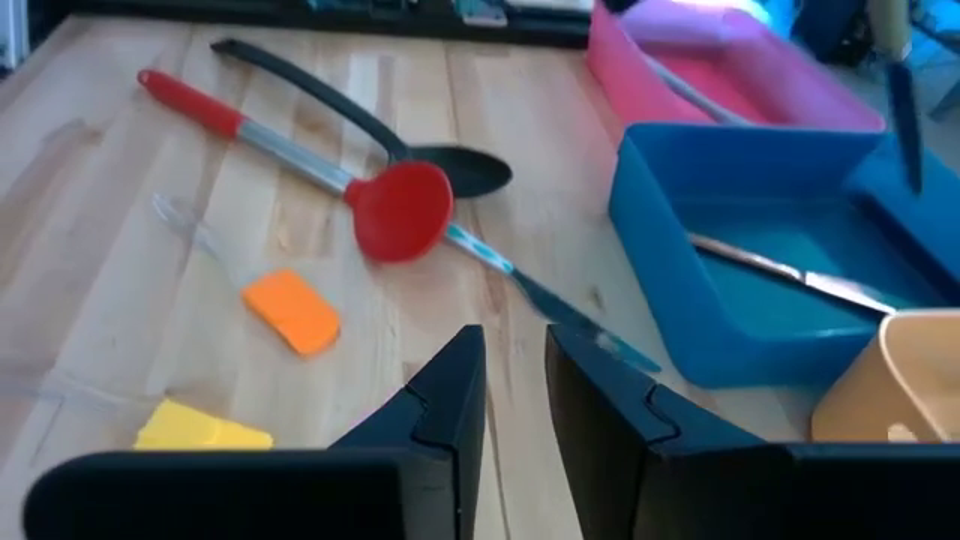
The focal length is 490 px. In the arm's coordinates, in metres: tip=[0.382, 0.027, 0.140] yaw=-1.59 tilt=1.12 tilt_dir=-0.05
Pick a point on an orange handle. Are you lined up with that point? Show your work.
Orange handle: at (171, 90)
Spot straight below the gripper: (476, 538)
Gap right in the image ≈ -0.257 m
Gap up in the image ≈ 0.316 m
Image right, in the arm's axes = (cos(yaw), sin(yaw)) = (cos(-1.59), sin(-1.59)) = (-0.019, -1.000)
Image up, in the arm's axes = (-sin(yaw), cos(yaw)) = (1.000, -0.019)
Move = gap right × image right + gap up × image up = -0.257 × (-0.019, -1.000) + 0.316 × (1.000, -0.019) = (0.321, 0.251) m
Goal = tip + move = (0.382, 0.027) + (0.321, 0.251) = (0.703, 0.278) m
Length of the move = √(0.321² + 0.251²) = 0.407 m
Lined up (within 0.02 m)? 0.407 ≥ 0.02, so no
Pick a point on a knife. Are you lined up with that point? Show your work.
Knife: at (831, 285)
Spot straight below the gripper: (476, 538)
Gap right in the image ≈ 0.258 m
Gap up in the image ≈ 0.173 m
Image right, in the arm's axes = (cos(yaw), sin(yaw)) = (cos(-1.59), sin(-1.59)) = (-0.019, -1.000)
Image up, in the arm's axes = (-sin(yaw), cos(yaw)) = (1.000, -0.019)
Move = gap right × image right + gap up × image up = 0.258 × (-0.019, -1.000) + 0.173 × (1.000, -0.019) = (0.168, -0.261) m
Goal = tip + move = (0.382, 0.027) + (0.168, -0.261) = (0.550, -0.234) m
Length of the move = √(0.168² + (-0.261)²) = 0.310 m
Lined up (within 0.02 m)? 0.310 ≥ 0.02, so no
